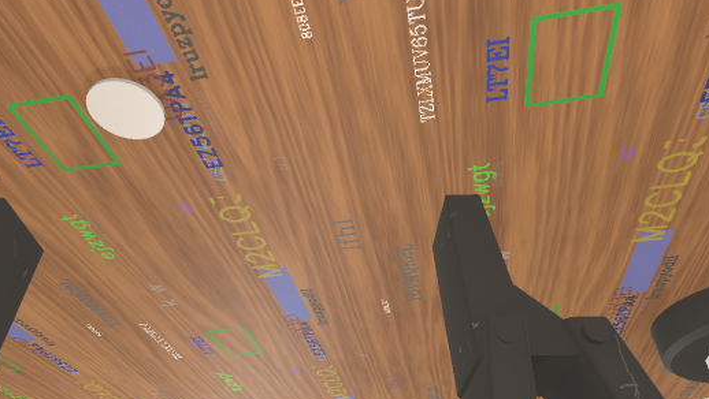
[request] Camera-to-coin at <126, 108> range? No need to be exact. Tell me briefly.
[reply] About 7 inches.
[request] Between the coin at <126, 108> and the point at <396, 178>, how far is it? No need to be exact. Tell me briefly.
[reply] Around 4 inches.
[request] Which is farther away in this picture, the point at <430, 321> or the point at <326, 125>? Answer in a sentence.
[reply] My answer is the point at <430, 321>.
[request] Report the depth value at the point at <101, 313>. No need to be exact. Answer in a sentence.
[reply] I'd say 11 inches.
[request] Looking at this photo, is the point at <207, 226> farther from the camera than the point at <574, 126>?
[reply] yes
